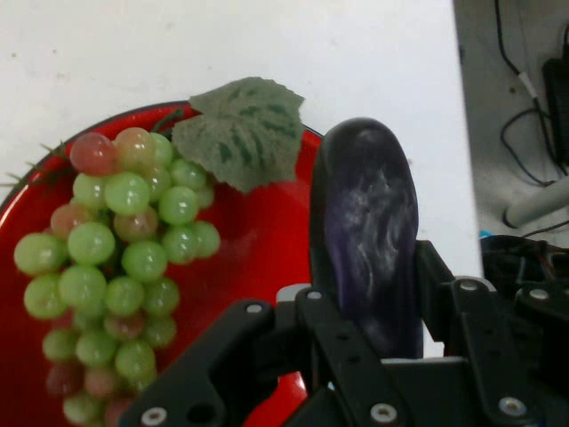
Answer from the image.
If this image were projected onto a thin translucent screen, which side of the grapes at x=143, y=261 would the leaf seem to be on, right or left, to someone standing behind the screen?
left

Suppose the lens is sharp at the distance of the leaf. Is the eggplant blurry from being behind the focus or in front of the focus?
in front of the focus

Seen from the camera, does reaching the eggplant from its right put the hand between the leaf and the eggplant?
no

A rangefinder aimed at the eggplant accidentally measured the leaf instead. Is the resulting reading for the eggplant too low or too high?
too high

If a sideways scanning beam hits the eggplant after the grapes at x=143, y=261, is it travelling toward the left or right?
right

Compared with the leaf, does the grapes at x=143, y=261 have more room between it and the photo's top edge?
yes

